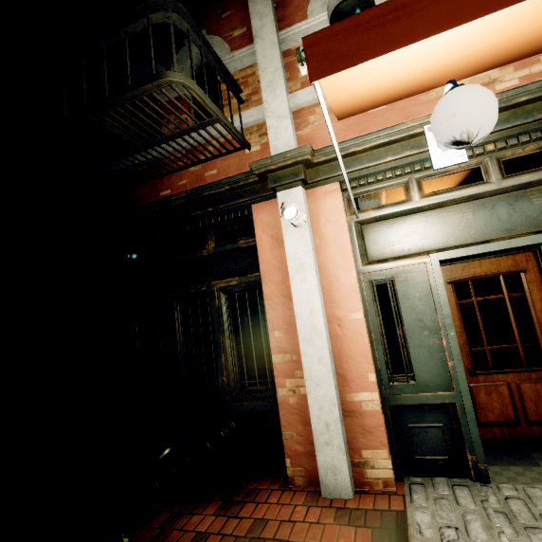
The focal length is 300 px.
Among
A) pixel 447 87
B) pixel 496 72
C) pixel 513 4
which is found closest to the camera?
pixel 513 4

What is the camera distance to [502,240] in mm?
2807

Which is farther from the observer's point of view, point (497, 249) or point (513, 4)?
point (497, 249)

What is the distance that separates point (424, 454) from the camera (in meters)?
2.95

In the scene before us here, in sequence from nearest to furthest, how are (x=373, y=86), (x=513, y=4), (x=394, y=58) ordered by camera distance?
(x=513, y=4), (x=394, y=58), (x=373, y=86)

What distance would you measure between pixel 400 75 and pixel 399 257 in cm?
170

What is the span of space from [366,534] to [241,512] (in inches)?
46.1

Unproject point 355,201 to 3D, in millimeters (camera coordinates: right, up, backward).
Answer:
(966, 795, -3374)

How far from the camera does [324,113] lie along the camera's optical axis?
1801mm

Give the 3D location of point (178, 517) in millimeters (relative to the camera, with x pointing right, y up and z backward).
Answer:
(-880, -2366, -3031)

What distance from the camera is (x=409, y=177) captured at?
3.14m

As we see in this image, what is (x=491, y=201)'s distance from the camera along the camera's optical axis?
291 cm

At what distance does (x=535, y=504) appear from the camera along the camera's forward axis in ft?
7.73

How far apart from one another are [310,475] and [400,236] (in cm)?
264

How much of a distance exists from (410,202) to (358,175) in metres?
0.61

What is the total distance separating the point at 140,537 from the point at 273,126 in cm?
426

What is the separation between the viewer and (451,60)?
2080mm

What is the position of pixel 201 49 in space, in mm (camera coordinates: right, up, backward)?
(-673, 2162, -2911)

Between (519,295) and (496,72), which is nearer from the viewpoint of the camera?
(496,72)

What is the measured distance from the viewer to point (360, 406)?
119 inches

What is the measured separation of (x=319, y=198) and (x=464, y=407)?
2.49m

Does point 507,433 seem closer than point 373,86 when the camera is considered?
No

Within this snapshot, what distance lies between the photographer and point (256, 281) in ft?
12.2
